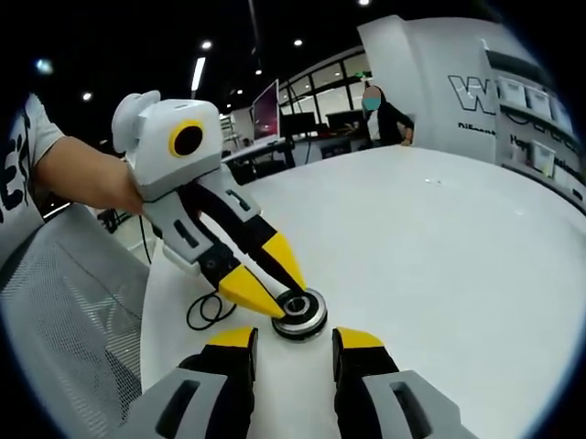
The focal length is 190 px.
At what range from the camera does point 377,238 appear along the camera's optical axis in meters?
0.217

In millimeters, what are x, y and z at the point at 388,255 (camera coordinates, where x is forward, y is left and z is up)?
(188, -99, -24)

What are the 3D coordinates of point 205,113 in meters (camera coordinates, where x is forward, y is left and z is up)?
(0.107, 0.063, 0.084)

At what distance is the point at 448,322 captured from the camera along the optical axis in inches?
4.07

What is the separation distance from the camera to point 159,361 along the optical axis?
0.114 meters

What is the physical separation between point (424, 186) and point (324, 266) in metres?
0.307

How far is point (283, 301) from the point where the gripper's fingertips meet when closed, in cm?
2.2

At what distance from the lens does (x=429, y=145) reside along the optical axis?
4.779ft

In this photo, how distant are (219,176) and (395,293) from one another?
0.183 metres

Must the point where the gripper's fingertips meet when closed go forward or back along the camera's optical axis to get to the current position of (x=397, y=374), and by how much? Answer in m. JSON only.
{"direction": "back", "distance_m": 0.079}

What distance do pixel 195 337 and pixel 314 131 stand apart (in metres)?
2.547

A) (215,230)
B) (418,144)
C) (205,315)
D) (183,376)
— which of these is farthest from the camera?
(418,144)

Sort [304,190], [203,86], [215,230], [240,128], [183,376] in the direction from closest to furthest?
[183,376] < [215,230] < [304,190] < [203,86] < [240,128]

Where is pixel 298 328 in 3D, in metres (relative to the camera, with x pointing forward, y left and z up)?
(0.119, -0.003, -0.064)

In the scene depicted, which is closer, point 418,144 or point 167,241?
point 167,241

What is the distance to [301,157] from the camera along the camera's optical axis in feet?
5.931

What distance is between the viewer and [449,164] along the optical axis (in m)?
0.467

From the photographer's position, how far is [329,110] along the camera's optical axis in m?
3.105

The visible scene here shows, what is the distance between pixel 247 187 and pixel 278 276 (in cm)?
45.0

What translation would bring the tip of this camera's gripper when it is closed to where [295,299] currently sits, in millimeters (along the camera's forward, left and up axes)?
(13, 4, 12)

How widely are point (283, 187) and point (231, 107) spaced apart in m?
4.834

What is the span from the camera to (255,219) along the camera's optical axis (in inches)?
5.73

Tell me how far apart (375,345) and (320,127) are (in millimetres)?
2595

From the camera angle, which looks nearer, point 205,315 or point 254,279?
point 254,279

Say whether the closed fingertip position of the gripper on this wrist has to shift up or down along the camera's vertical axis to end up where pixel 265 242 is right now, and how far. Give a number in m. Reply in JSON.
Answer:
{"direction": "up", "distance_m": 0.055}

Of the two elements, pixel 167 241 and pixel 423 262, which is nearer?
pixel 167 241

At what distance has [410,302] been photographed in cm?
13.2
